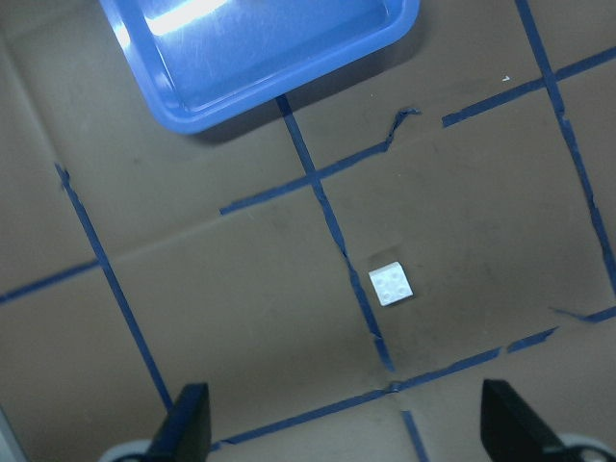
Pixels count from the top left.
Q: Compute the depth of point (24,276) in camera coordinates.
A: 18.9 inches.
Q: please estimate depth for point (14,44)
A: 17.6 inches.
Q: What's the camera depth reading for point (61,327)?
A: 19.1 inches.
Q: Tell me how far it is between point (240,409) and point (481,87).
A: 16.2 inches.
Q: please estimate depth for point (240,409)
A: 19.0 inches.
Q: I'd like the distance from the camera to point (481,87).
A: 16.6 inches.
